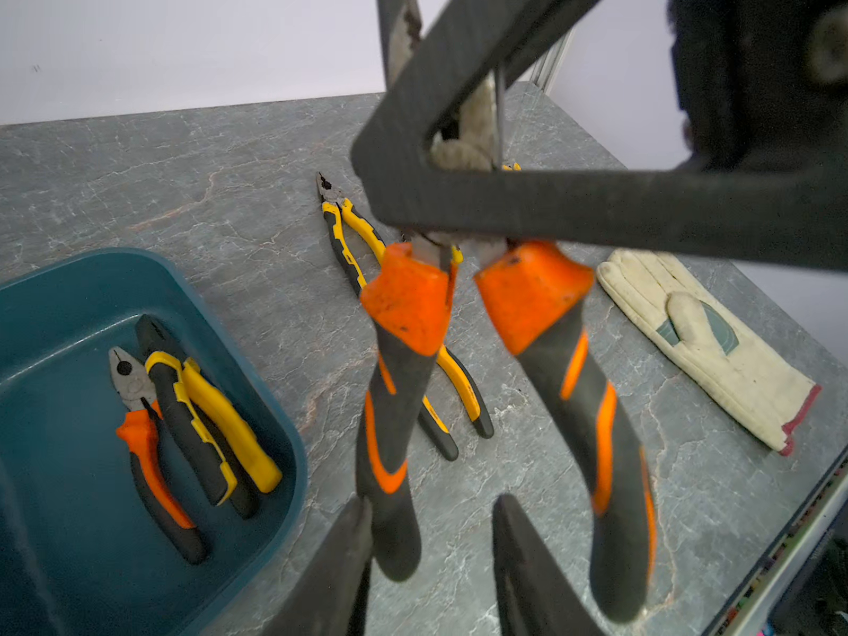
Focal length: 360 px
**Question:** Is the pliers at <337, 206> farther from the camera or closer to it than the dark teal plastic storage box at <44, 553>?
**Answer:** farther

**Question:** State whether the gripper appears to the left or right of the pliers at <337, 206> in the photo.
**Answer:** right

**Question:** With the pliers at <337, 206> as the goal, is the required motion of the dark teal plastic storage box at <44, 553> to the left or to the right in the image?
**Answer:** right

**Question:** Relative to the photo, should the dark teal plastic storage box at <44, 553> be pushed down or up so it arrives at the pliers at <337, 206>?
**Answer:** up

